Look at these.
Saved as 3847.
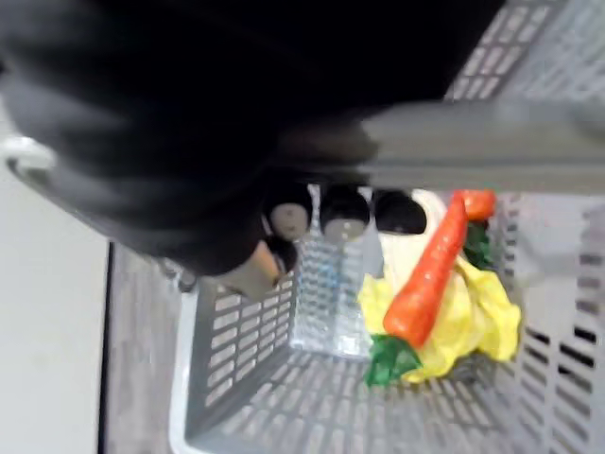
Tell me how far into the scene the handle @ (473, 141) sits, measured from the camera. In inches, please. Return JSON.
{"estimate_in": 2.2}
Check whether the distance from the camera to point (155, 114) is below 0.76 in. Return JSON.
{"estimate": false}
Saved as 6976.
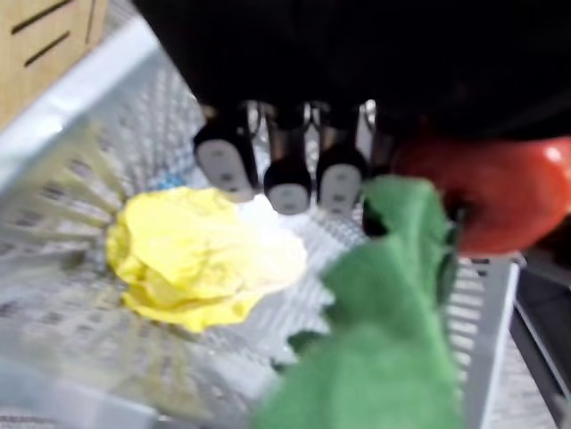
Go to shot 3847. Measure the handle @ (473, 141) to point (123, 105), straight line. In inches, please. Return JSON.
{"estimate_in": 2.4}
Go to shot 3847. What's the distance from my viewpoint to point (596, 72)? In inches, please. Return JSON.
{"estimate_in": 6.9}
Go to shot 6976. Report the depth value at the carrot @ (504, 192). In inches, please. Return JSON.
{"estimate_in": 2.9}
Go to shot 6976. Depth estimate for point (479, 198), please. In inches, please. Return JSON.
{"estimate_in": 3.1}
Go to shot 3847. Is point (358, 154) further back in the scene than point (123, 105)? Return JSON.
{"estimate": true}
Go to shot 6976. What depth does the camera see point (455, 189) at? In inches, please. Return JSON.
{"estimate_in": 3.2}
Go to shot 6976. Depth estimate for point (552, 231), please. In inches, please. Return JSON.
{"estimate_in": 4.0}
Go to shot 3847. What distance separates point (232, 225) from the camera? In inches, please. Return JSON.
{"estimate_in": 2.7}
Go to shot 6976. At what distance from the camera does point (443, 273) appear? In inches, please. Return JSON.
{"estimate_in": 2.9}
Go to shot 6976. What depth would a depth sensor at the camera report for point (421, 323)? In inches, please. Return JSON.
{"estimate_in": 2.3}
